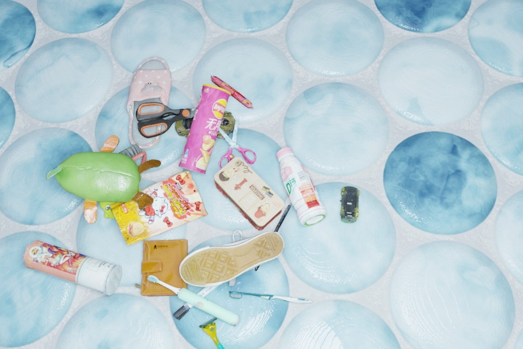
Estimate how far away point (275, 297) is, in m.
1.098
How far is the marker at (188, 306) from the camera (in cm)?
111.4
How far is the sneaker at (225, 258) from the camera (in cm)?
110.7
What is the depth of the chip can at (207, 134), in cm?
119.8
